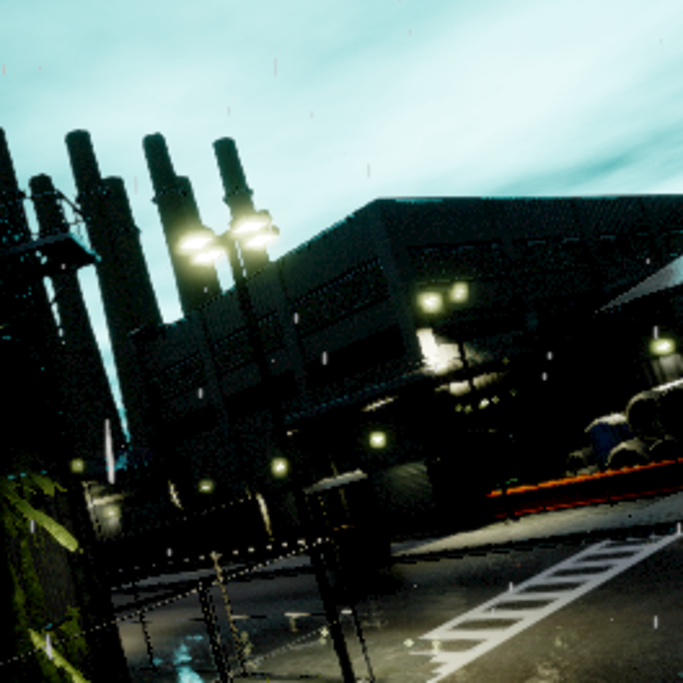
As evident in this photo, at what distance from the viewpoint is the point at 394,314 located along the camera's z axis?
37.7m

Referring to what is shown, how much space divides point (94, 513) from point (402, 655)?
5743 centimetres

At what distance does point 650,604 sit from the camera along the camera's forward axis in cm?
1774

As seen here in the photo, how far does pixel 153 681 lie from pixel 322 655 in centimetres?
557

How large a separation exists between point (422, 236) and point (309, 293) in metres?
6.61

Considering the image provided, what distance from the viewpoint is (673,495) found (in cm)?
2920

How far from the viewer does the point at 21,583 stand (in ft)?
52.5

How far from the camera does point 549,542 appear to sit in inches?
1091

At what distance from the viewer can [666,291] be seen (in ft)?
125

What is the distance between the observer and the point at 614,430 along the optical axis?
36.8 metres

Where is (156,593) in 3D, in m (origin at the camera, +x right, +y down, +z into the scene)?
(-10.50, 14.29, 45.85)

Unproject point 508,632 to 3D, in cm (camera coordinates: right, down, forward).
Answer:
(368, 655, 1851)

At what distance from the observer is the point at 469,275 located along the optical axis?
133ft

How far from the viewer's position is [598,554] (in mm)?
24093

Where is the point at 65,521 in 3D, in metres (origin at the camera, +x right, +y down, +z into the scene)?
(-6.31, 4.14, 18.51)
